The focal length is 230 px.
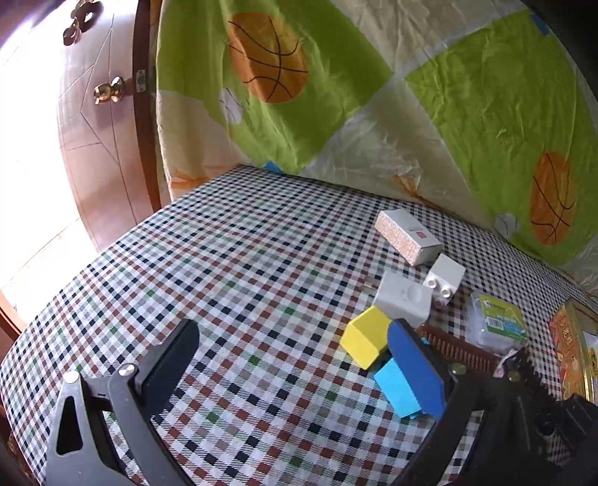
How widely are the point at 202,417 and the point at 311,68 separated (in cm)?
39.0

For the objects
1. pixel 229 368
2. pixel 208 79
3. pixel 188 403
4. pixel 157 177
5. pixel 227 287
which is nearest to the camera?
pixel 188 403

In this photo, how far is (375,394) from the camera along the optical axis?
4.86 inches

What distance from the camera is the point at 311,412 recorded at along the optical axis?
11.4 centimetres

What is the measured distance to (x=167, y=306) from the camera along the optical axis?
0.164m

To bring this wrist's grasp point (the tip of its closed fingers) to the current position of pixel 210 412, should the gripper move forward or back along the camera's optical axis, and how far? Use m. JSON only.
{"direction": "back", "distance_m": 0.023}

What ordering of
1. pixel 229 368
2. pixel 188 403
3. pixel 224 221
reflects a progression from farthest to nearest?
pixel 224 221
pixel 229 368
pixel 188 403

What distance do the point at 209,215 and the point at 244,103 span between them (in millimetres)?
193

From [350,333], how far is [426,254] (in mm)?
142

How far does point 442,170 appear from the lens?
0.275m

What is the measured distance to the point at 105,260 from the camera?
0.194 metres

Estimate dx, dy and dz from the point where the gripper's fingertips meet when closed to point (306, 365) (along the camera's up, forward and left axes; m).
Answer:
(-0.038, 0.009, -0.010)

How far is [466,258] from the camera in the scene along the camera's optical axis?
9.55 inches

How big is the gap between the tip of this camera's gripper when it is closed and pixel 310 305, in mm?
50

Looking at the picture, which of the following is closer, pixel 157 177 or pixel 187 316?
pixel 187 316

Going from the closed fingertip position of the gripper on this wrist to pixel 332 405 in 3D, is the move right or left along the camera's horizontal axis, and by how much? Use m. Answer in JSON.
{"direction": "right", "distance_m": 0.025}

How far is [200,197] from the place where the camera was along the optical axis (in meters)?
0.306

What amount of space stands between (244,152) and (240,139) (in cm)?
2.6

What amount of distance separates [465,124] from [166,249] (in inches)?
15.98

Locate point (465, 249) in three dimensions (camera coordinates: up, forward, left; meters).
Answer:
(0.008, 0.257, -0.246)

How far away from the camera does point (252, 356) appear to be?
0.141 m

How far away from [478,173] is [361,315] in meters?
0.299

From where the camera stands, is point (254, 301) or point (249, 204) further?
point (249, 204)

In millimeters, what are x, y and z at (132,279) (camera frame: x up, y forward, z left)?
(-23, 180, 153)

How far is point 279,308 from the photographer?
17.4 centimetres

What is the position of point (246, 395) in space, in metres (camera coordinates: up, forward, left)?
(-0.086, 0.120, 0.028)
